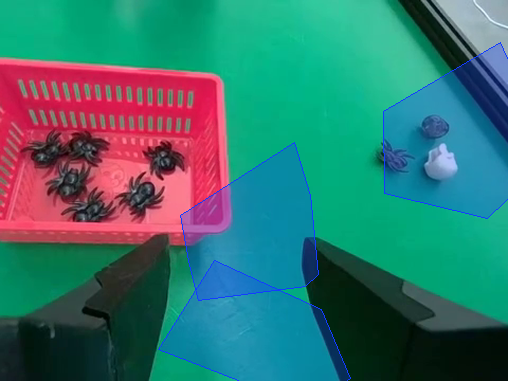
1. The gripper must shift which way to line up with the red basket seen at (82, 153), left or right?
Left
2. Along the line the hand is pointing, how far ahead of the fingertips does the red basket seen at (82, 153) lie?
5.7 inches
